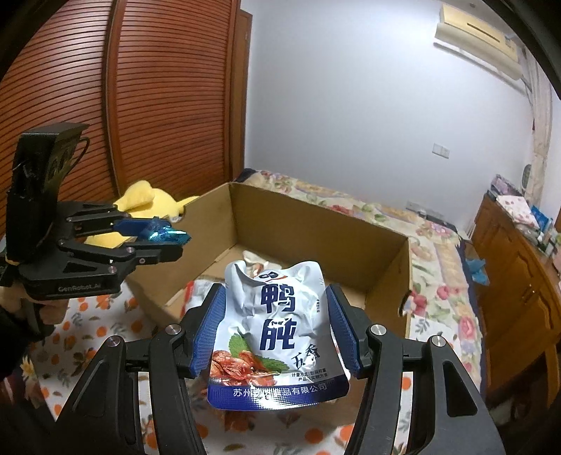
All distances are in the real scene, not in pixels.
The straight-line distance between the spot at pixel <410, 188> and the spot at pixel <147, 194> is 201.8 centimetres.
The camera depth at the spot at pixel <132, 121> is 63.3 centimetres.
The spot at pixel <253, 245> sits 40.7 centimetres from the camera.
For the spot at pixel <410, 188> versus the spot at pixel <147, 194>, the deeper object is the spot at pixel <410, 188>.
The actual distance between the spot at pixel <249, 123> and the spot at pixel <253, 245> is close to 211.4 centimetres.
Of the spot at pixel <326, 120> and the spot at pixel <96, 298>, the more distant from the viewpoint is the spot at pixel <326, 120>.
The image puts the spot at pixel <249, 123> at a depth of 212.4 centimetres.
